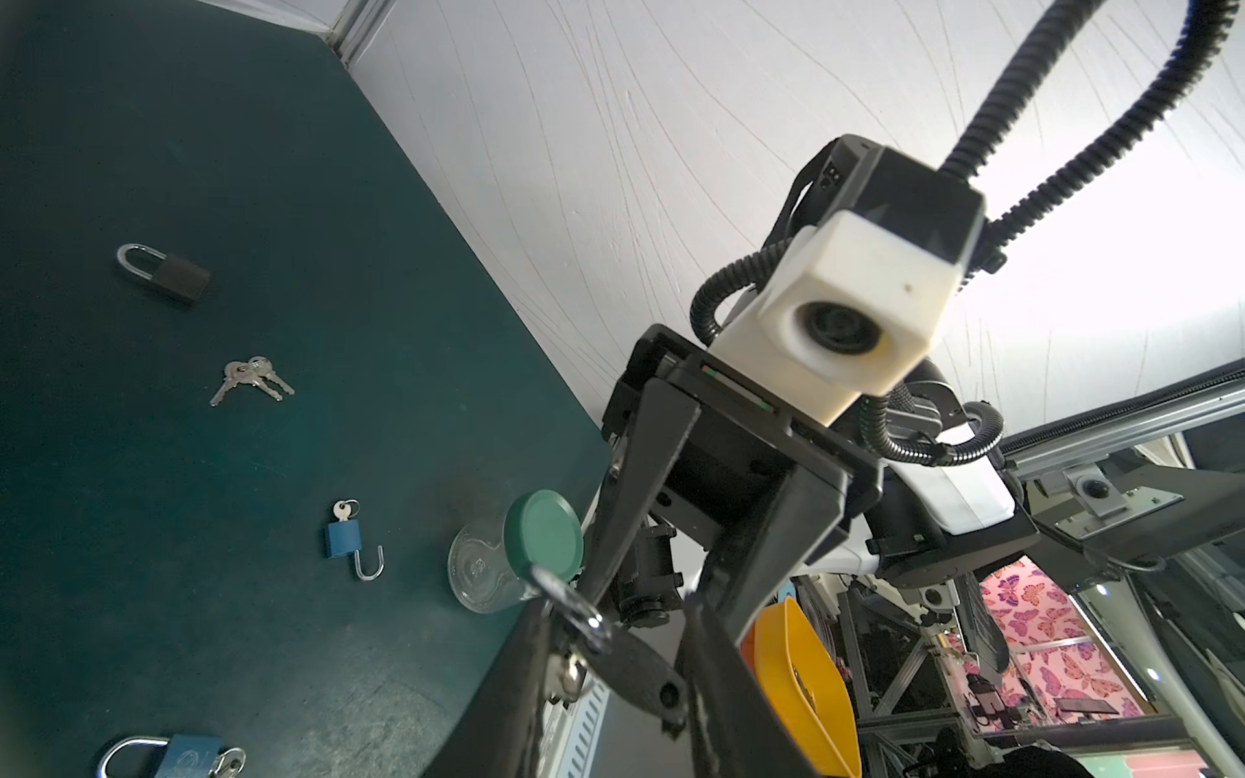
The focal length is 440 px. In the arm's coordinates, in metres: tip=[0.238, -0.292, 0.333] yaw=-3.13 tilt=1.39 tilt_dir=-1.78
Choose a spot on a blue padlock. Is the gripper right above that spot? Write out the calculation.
Blue padlock: pixel (343, 539)
Going straight down, the gripper lands at: (140, 776)
Offset right in the picture: about 0.043 m
Offset up in the picture: about 0.140 m
Picture right, in the arm's axes = (cos(yaw), sin(yaw)) = (cos(-3.13), sin(-3.13)) = (-1.000, -0.012)
Picture up, in the arm's axes = (-sin(yaw), cos(yaw)) = (0.012, -1.000)
Move = offset right * picture right + offset up * picture up = 0.043 * (-1.000, -0.012) + 0.140 * (0.012, -1.000) = (-0.041, -0.141) m
Goal = tip + move = (0.238, -0.292) + (-0.041, -0.141) = (0.197, -0.433) m
Length of the move = sqrt((-0.041)^2 + (-0.141)^2) = 0.147 m
Lined up (within 0.02 m)? 0.147 >= 0.02, so no
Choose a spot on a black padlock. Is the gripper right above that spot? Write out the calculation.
Black padlock: pixel (179, 277)
Going straight down, the gripper lands at: (140, 776)
Offset right in the picture: about -0.150 m (as if seen from straight overhead; perspective puts the point's pixel right of the landing spot)
Offset up in the picture: about 0.264 m
Picture right, in the arm's axes = (cos(yaw), sin(yaw)) = (cos(-3.13), sin(-3.13)) = (-1.000, -0.012)
Picture up, in the arm's axes = (-sin(yaw), cos(yaw)) = (0.012, -1.000)
Move = offset right * picture right + offset up * picture up = -0.150 * (-1.000, -0.012) + 0.264 * (0.012, -1.000) = (0.153, -0.262) m
Goal = tip + move = (0.238, -0.292) + (0.153, -0.262) = (0.391, -0.554) m
Length of the move = sqrt(0.153^2 + (-0.262)^2) = 0.303 m
Lined up (within 0.02 m)? 0.303 >= 0.02, so no
